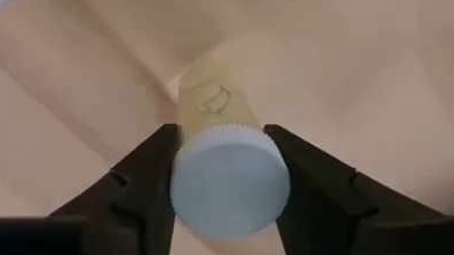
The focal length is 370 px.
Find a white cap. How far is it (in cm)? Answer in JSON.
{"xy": [229, 191], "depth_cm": 8.3}
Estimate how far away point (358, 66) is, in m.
0.156
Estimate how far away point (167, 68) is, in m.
0.153
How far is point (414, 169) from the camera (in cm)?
18.0
